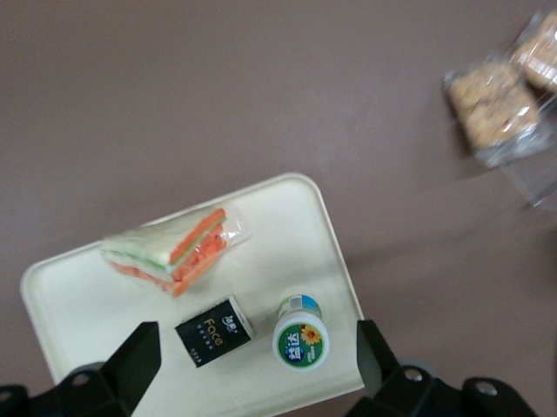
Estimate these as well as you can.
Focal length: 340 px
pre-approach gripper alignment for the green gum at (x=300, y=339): right by 0.03 m; down by 0.09 m
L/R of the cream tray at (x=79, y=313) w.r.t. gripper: left
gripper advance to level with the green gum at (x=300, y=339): 0.15 m
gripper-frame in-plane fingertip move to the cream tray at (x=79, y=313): left by 0.24 m; down by 0.11 m
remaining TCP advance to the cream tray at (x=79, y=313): 0.24 m
